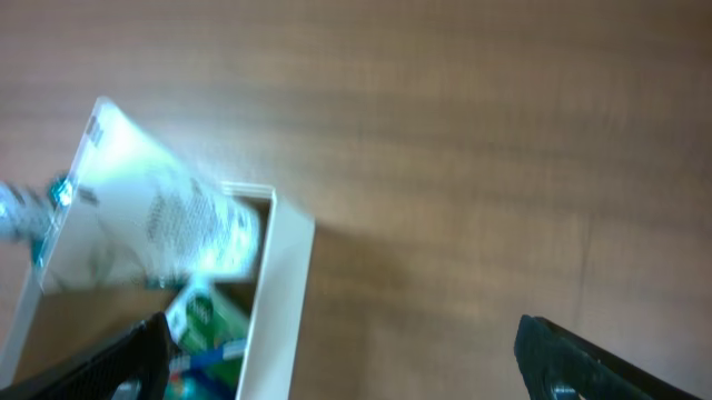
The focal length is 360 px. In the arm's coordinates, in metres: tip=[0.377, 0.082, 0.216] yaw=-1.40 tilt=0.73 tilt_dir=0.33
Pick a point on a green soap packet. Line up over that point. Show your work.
Green soap packet: at (208, 322)
Where the gripper would land: (390, 313)
Offset right in the picture ≈ -0.154 m
Offset up in the picture ≈ -0.009 m
Picture right, in the arm's axes = (cos(yaw), sin(yaw)) = (cos(-1.40), sin(-1.40)) = (0.170, -0.985)
Picture up, in the arm's axes = (-sin(yaw), cos(yaw)) = (0.985, 0.170)
Move = offset right × picture right + offset up × picture up = -0.154 × (0.170, -0.985) + (-0.009) × (0.985, 0.170) = (-0.035, 0.150) m
New position = tip + move = (0.377, 0.082) + (-0.035, 0.150) = (0.342, 0.232) m
Distance to move = √((-0.035)² + 0.150²) = 0.154 m
Lined up before moving (within 0.02 m)? 0.154 ≥ 0.02, so no
